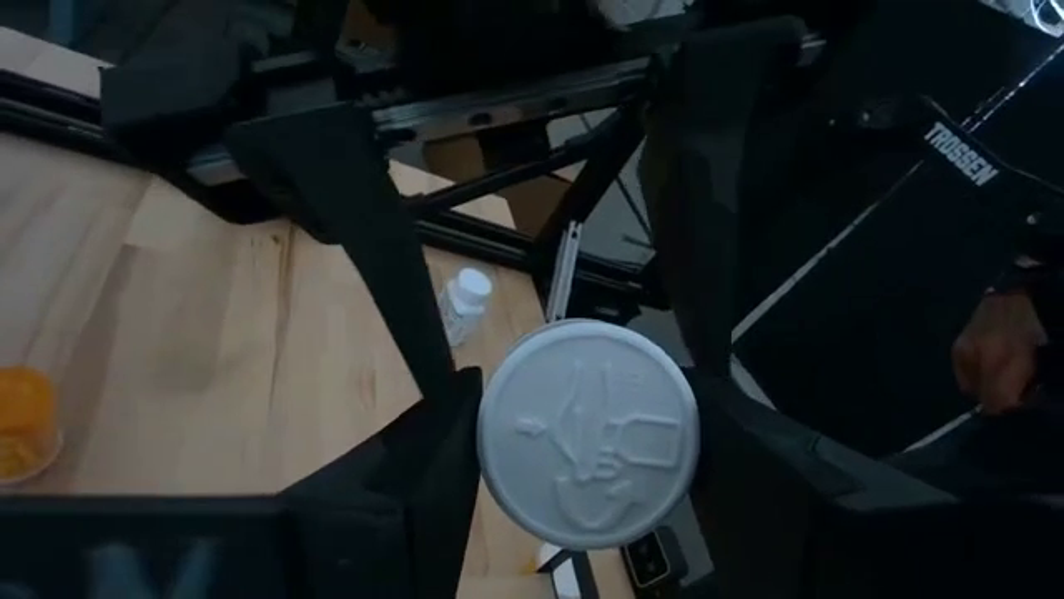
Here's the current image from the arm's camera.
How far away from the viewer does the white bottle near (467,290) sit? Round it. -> 57 cm
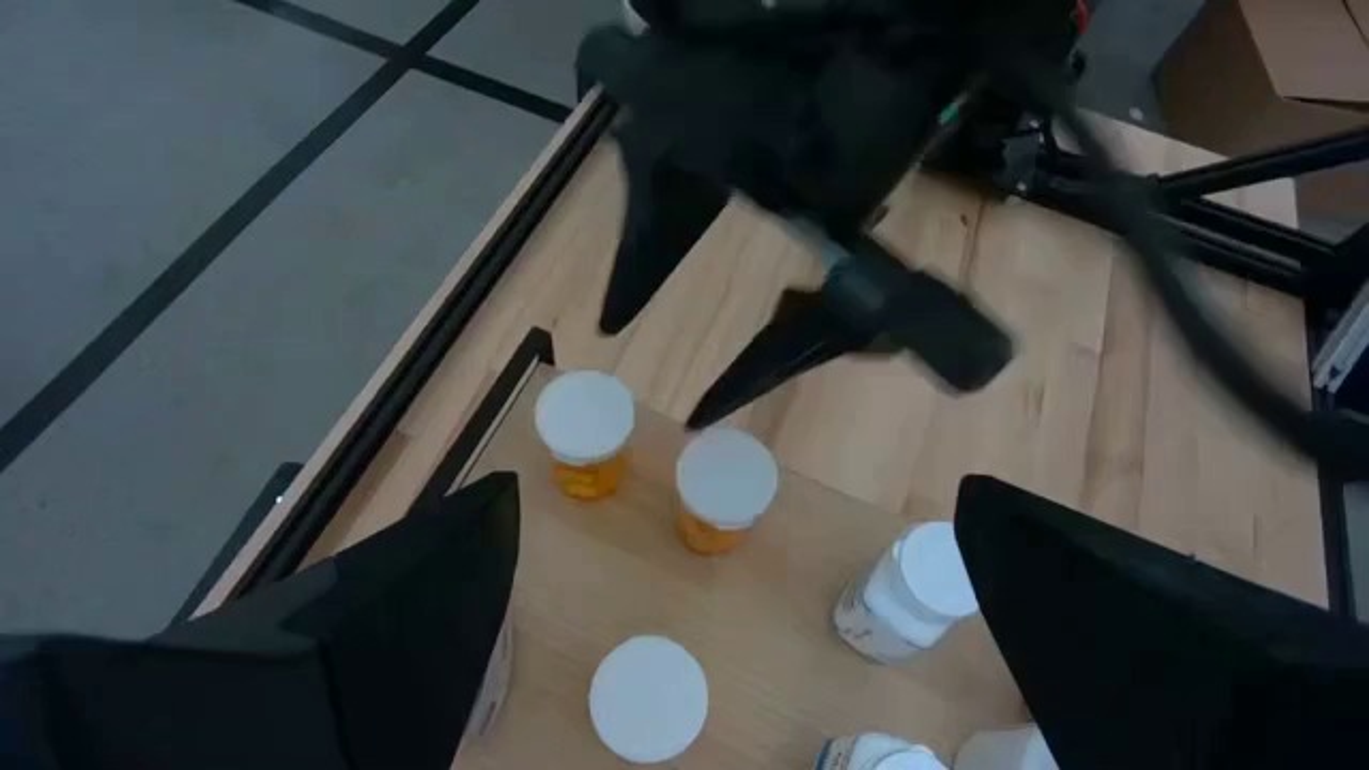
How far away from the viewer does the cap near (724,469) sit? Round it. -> 31 cm
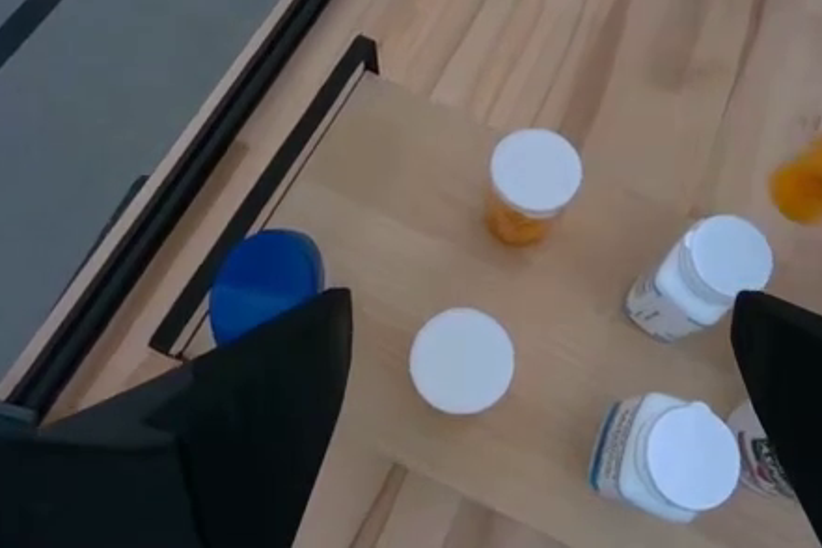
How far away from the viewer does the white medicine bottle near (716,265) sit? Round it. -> 28 cm
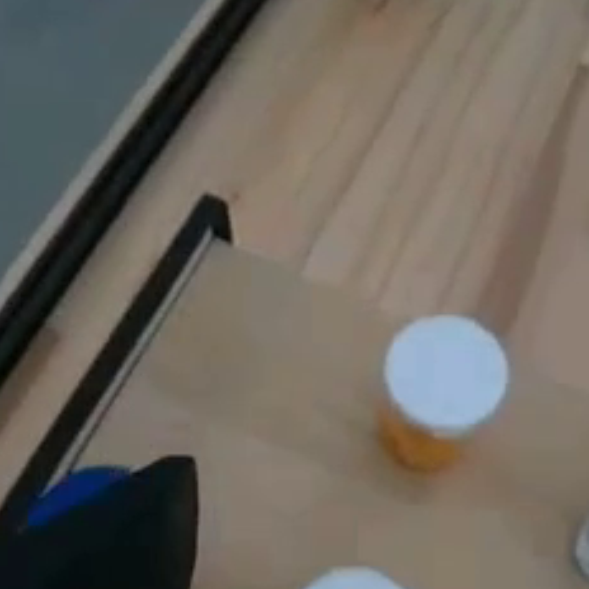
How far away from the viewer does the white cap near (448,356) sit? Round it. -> 30 cm
